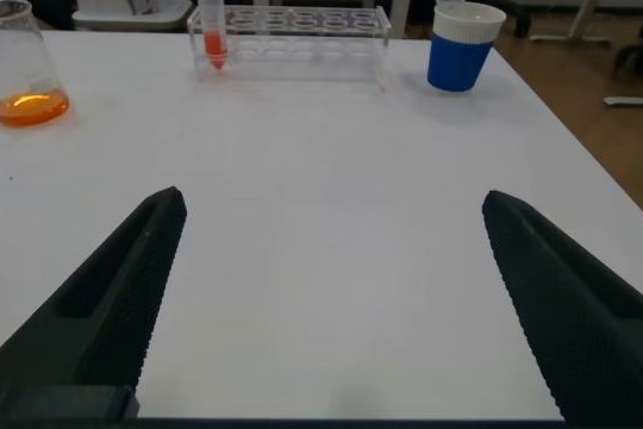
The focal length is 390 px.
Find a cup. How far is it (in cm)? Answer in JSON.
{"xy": [468, 22], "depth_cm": 41.2}
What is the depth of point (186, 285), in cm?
27.1
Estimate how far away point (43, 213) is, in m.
0.320
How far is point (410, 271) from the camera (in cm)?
28.5
